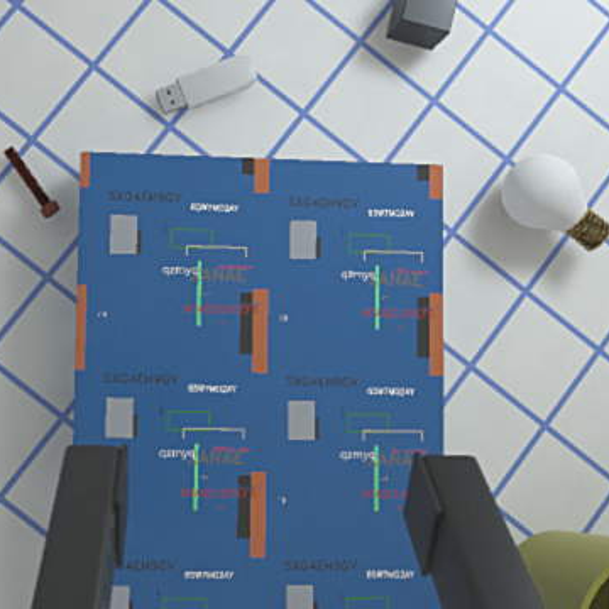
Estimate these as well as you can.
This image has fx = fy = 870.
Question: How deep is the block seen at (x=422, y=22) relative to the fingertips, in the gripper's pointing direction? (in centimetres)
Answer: about 32.1 centimetres

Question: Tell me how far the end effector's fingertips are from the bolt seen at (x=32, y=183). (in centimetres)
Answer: about 29.8 centimetres

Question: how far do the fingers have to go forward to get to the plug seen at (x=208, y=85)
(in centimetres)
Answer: about 31.3 centimetres

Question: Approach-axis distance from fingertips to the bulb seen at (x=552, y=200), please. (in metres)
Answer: about 0.272 metres

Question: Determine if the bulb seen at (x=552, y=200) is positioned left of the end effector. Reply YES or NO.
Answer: NO

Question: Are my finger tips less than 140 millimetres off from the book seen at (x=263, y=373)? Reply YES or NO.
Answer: NO

